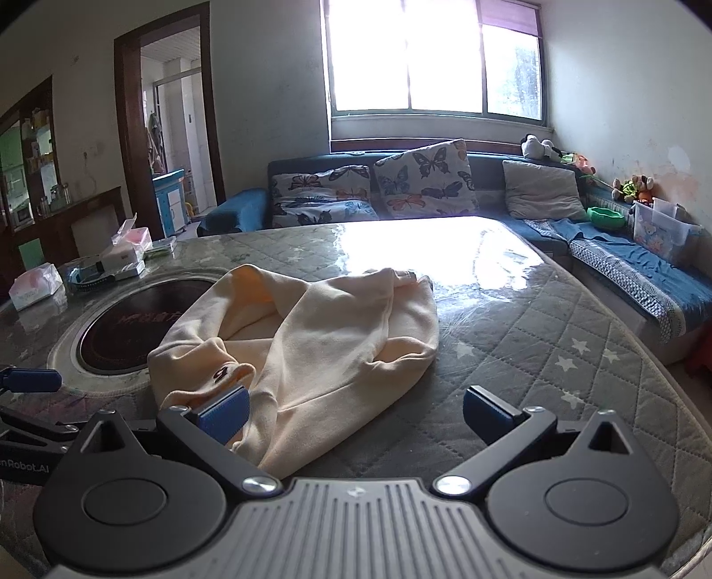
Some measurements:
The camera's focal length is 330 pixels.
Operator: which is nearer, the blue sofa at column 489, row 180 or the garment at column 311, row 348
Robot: Going with the garment.
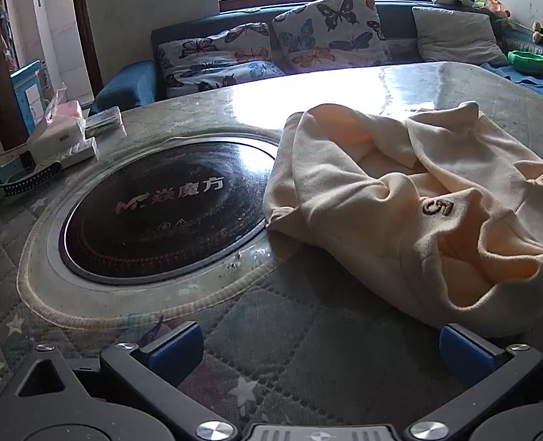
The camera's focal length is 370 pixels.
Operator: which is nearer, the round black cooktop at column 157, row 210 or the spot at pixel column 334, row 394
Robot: Going with the spot at pixel column 334, row 394.
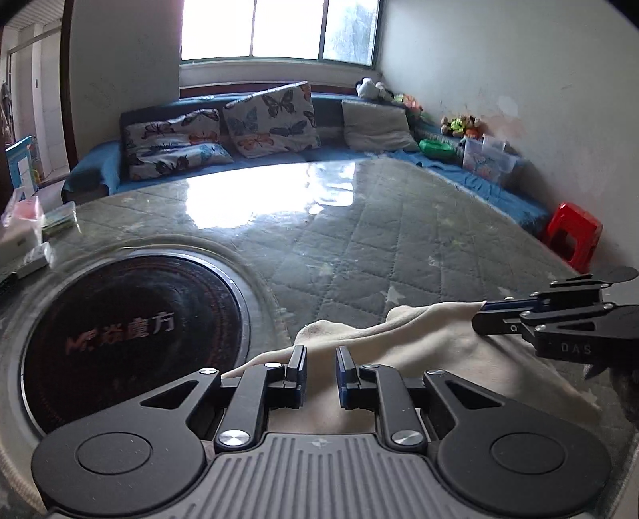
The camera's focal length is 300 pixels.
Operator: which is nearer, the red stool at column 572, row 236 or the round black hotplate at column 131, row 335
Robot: Going with the round black hotplate.
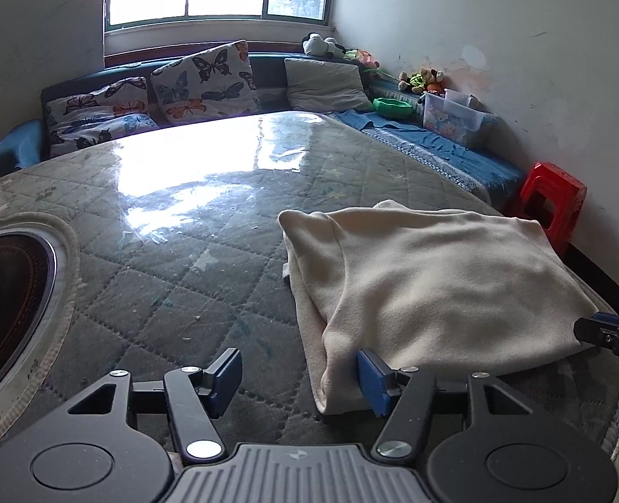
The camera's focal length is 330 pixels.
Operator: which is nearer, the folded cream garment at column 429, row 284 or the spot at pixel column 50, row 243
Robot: Going with the folded cream garment at column 429, row 284.
